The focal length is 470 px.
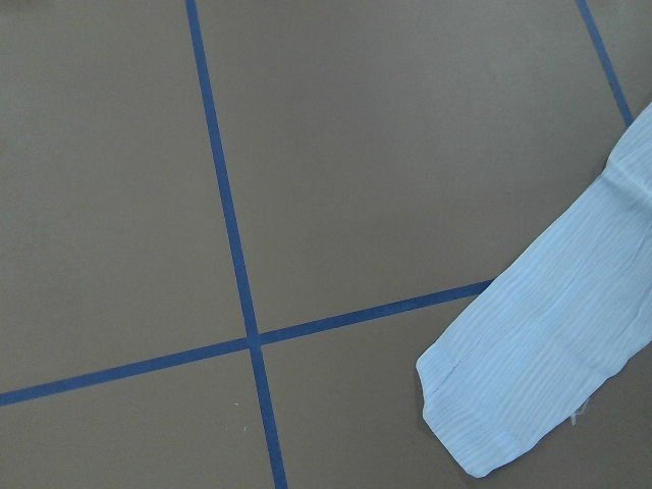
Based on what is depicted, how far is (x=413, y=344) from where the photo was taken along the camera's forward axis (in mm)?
409

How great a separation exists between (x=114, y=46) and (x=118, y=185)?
14.5 cm

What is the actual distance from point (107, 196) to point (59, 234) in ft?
0.173

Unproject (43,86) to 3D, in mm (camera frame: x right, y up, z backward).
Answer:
(-269, 153, -448)

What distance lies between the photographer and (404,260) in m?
0.425

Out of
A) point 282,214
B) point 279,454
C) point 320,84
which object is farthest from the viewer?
point 320,84

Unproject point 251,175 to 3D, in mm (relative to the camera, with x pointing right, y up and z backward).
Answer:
(-70, 66, -437)

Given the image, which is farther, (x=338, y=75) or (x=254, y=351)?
(x=338, y=75)

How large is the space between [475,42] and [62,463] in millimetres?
534

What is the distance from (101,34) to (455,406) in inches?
18.88

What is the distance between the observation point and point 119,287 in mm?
409

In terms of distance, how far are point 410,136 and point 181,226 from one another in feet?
0.750

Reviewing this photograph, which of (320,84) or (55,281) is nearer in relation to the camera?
(55,281)

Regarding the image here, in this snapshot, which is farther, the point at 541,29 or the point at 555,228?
the point at 541,29

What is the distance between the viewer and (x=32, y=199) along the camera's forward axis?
1.389 feet

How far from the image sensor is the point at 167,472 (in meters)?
0.378

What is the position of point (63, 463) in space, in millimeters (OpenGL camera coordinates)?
(-210, -172, -377)

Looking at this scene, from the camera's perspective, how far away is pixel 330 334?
1.339 ft

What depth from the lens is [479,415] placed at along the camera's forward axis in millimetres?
394

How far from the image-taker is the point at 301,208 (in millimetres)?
432

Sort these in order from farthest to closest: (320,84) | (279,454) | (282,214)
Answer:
1. (320,84)
2. (282,214)
3. (279,454)

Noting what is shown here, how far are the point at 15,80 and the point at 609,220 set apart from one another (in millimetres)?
575

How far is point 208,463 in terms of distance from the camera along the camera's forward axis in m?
0.381
